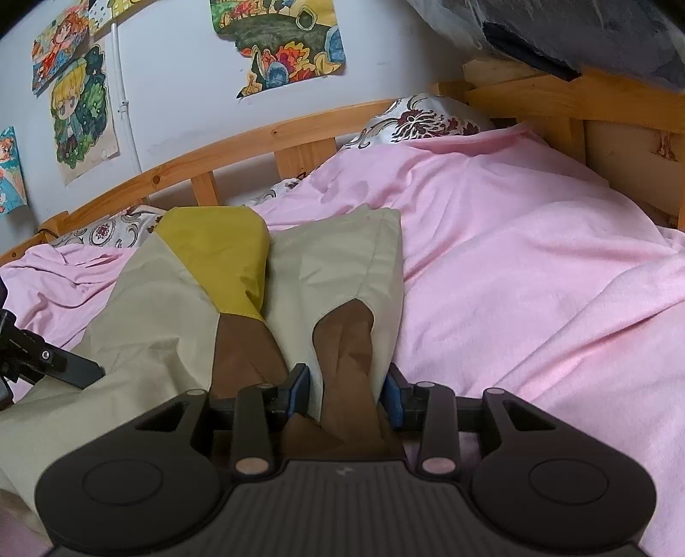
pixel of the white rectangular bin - no white rectangular bin in this image
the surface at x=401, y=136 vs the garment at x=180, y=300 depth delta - 7.9 inches
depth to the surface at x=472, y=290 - 6.5 inches
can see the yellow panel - Y
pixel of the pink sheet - x=534, y=256
